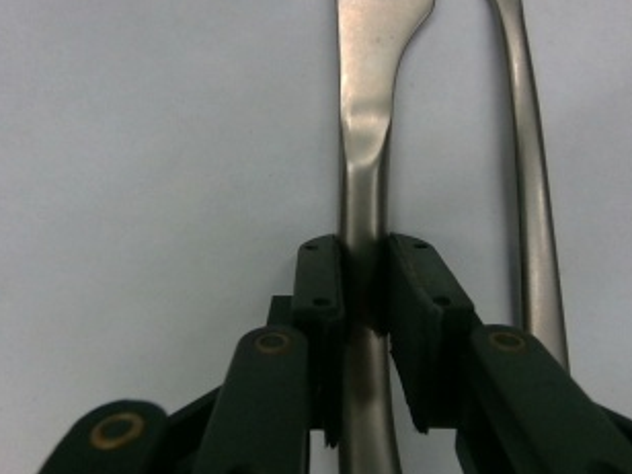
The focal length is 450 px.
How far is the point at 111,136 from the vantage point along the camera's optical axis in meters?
0.103

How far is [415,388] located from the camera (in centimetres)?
7.2

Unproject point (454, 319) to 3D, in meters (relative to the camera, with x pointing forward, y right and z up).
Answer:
(0.067, 0.021, -0.013)

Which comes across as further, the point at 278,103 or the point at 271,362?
the point at 278,103

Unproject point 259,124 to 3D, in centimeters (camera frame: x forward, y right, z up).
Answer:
(10.1, -1.3, 2.6)

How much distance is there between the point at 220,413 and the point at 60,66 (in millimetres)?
88

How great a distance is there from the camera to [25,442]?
119 mm

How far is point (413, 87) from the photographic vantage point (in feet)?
0.324

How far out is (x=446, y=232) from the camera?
0.105m

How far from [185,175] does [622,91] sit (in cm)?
10.1

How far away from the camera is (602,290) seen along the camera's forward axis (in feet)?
0.349

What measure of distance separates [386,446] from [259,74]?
0.282ft

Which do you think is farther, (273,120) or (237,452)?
(273,120)

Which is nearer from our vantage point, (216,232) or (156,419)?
(156,419)

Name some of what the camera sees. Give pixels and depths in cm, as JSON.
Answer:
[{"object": "knife", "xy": [366, 117], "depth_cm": 10.0}, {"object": "fork", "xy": [534, 200], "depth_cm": 10.2}]

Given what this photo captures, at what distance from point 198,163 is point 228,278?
28 millimetres

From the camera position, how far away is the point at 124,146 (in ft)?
0.338

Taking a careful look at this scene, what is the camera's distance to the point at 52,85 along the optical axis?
0.331 ft
